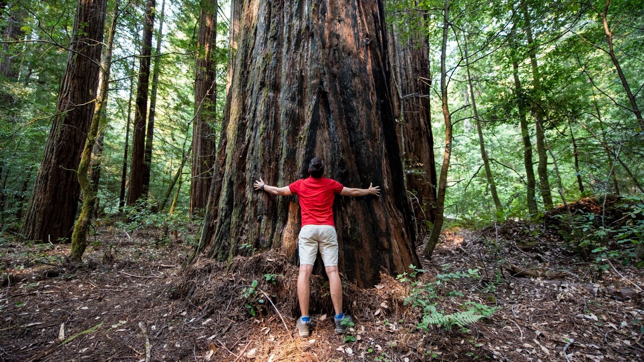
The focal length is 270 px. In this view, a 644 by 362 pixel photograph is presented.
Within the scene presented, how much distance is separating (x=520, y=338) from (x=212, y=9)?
400 inches

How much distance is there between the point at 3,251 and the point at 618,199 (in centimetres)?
1223

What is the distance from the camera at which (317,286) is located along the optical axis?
3123mm

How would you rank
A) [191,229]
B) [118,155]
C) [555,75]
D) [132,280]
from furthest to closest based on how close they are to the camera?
[118,155], [191,229], [555,75], [132,280]

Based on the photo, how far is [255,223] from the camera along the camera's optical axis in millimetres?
3531

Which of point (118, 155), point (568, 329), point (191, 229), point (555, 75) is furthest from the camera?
point (118, 155)

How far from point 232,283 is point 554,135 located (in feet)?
34.2

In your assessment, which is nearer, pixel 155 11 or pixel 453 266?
pixel 453 266

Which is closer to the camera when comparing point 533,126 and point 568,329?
point 568,329

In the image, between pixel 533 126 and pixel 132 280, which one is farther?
pixel 533 126

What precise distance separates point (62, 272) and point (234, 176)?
11.7ft

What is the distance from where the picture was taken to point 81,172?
4566 mm

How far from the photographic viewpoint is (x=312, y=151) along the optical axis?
11.4ft

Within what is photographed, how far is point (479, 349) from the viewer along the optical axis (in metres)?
2.53

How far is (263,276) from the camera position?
3.20 m

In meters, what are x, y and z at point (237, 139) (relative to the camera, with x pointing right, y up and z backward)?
(-1.20, 0.59, -3.85)

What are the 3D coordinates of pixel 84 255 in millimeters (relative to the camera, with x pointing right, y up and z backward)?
(-4805, -1504, -5504)

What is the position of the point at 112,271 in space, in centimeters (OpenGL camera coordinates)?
(-370, -160, -480)

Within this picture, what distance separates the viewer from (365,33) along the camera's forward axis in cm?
393

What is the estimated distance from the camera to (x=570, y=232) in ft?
16.4

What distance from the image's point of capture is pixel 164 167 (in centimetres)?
1620

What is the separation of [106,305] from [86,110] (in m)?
5.64

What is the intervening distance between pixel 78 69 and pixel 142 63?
466 centimetres
